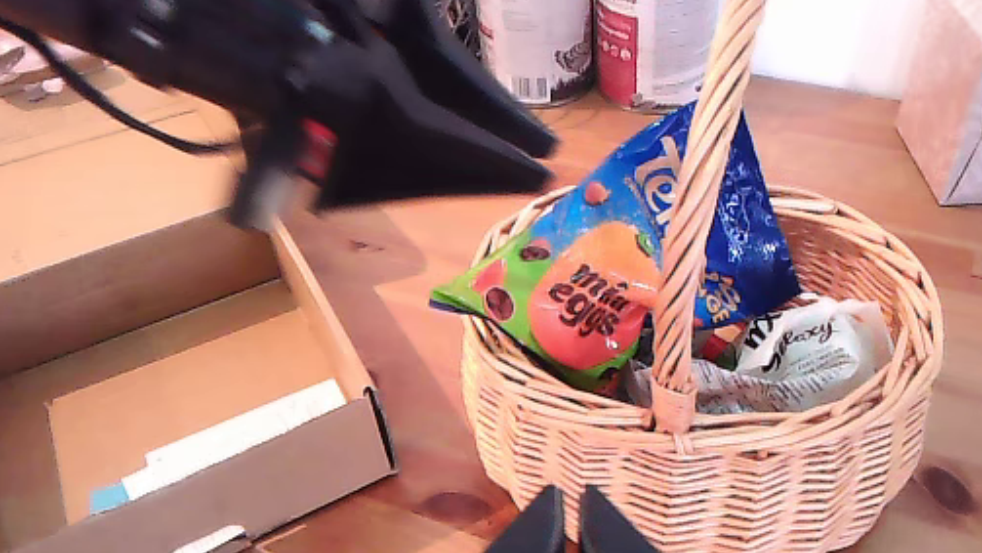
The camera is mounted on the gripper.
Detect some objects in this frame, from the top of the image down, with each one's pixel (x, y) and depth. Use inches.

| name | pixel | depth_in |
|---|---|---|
| blue candy bag | [748, 272] | 16.1 |
| mini eggs candy bag | [576, 288] | 14.5 |
| white paper packet | [817, 352] | 14.9 |

